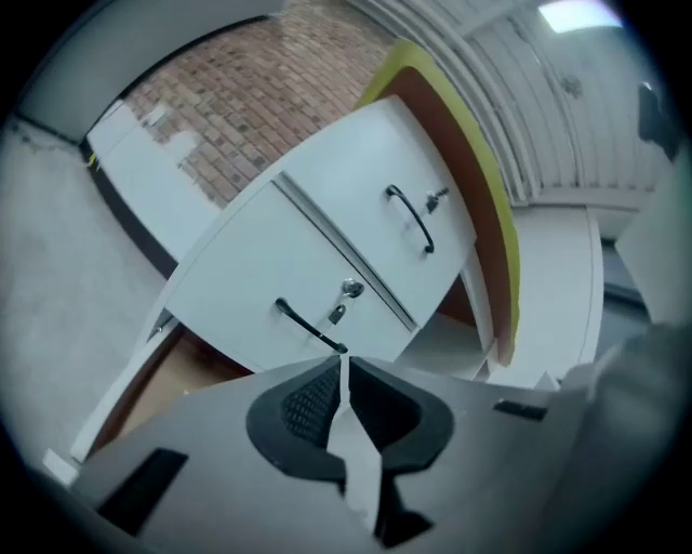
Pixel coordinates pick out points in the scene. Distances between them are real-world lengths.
1. Give me the direct distance from the spot at <354, 186> to the spot at <442, 328>.
Estimated: 803 mm.
2. I'd like to know the distance between the spot at <198, 333> and the spot at <227, 141>.
Best guess: 792 mm.
3. Order the spot at <198, 333> and the spot at <407, 303> by distance to the camera: which is closest?
The spot at <198, 333>, by the look of it.
4. Please tell me the depth of the spot at <332, 140> as seen from the camera.
Approximately 157 mm.
